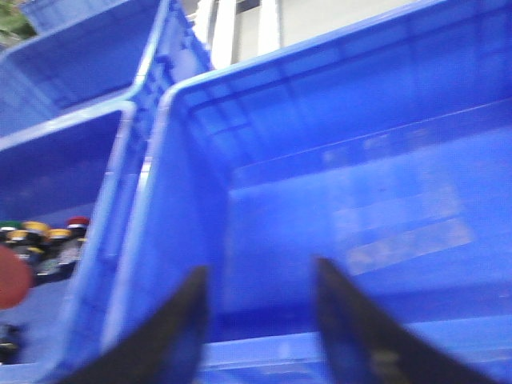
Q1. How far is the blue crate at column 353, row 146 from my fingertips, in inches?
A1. 17.2 inches

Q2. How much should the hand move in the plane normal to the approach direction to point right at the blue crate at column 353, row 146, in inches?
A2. right by 5.0 inches; down by 2.6 inches

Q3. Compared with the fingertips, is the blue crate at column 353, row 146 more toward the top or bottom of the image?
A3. top

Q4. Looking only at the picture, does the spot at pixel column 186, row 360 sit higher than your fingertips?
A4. no

